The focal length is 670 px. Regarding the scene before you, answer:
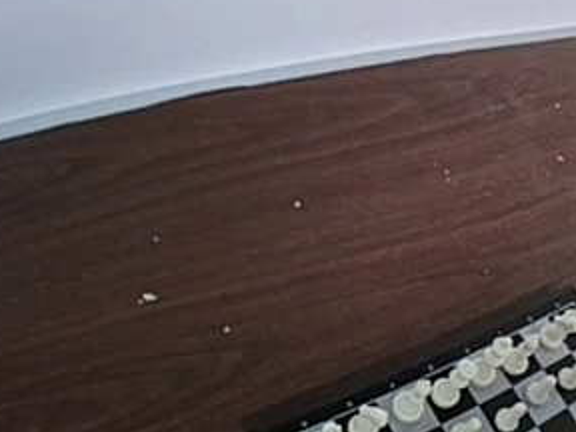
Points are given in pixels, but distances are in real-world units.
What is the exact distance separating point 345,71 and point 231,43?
115 mm

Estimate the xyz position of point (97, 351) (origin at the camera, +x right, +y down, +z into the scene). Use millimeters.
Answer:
(-117, 84, 399)

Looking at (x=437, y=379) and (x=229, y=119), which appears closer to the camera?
(x=437, y=379)

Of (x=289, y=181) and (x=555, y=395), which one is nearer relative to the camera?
(x=555, y=395)

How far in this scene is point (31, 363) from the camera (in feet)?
1.258

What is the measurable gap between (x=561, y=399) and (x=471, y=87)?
1.119ft

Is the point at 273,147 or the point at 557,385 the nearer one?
the point at 557,385

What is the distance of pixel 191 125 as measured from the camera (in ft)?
1.784

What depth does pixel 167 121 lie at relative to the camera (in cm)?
54.1

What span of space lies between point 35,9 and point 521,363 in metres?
0.425

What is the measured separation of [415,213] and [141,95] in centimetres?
24.7

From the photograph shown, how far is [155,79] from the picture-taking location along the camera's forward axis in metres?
0.570

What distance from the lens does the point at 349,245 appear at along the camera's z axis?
493 millimetres

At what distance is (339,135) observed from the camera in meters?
0.570

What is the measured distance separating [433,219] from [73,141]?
0.951 ft

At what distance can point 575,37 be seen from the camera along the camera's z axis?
0.791 meters

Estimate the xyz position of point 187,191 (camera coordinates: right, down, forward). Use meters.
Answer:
(-0.075, -0.019, 0.496)

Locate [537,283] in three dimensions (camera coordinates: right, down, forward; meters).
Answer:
(0.198, 0.050, 0.509)

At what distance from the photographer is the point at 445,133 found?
0.601m

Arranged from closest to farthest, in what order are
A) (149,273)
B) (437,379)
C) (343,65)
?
(437,379)
(149,273)
(343,65)

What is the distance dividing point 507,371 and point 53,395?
0.292m

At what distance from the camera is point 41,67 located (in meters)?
0.502

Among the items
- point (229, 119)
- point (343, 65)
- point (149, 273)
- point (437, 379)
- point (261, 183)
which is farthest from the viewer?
point (343, 65)
